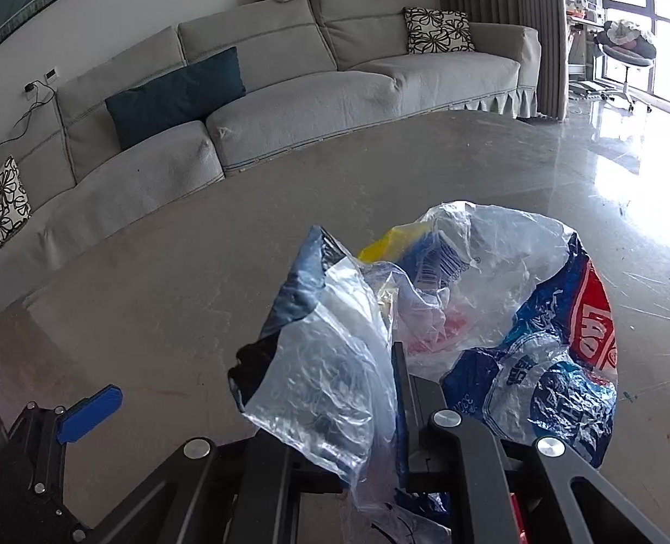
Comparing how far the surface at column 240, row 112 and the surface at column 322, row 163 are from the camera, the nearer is the surface at column 322, row 163.
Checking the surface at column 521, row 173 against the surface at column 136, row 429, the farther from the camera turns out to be the surface at column 521, row 173.
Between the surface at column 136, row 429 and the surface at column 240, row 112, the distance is 113.5 centimeters.
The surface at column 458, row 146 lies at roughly 46.3 centimeters from the camera.
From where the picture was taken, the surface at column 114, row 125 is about 122.4 centimeters away.
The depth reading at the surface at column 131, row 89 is 114.5 centimeters.
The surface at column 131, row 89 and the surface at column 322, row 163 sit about 130.5 centimeters from each other.
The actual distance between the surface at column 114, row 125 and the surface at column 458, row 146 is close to 154.9 centimeters.
